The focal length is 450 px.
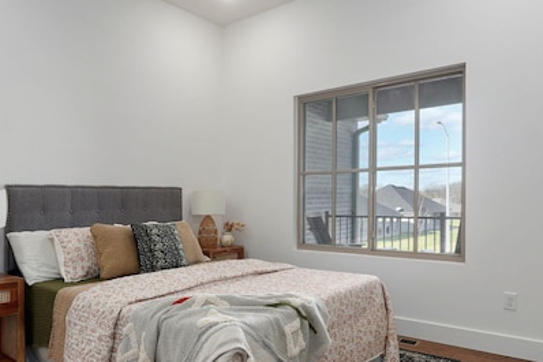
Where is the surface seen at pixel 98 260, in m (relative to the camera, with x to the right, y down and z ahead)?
(-1.19, 0.55, 3.03)

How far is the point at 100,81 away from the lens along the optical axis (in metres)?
3.77

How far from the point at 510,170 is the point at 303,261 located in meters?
1.93

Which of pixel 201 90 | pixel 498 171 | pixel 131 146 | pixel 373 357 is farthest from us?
pixel 201 90

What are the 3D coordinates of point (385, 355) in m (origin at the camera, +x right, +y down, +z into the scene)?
(0.73, 1.13, 2.95)

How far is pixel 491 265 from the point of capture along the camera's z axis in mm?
3375

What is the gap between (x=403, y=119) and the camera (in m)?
3.94

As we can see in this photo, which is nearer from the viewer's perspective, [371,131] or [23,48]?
[23,48]

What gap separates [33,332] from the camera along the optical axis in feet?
9.01

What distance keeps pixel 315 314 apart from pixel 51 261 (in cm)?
188

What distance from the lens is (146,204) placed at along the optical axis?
4006 mm

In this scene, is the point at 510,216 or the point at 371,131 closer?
the point at 510,216

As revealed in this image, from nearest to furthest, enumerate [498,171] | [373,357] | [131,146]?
[373,357] → [498,171] → [131,146]

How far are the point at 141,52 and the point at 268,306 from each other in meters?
2.91

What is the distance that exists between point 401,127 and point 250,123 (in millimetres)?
1570

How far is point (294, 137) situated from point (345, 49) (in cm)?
92

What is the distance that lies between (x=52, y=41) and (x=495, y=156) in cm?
343

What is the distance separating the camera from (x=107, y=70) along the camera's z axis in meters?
3.83

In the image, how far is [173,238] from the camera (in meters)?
3.37

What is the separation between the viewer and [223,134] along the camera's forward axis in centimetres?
496

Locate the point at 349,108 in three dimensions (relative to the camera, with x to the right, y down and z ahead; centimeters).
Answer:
(71, -66, 426)

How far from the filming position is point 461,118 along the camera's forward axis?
3.63 meters

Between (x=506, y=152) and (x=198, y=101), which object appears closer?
(x=506, y=152)
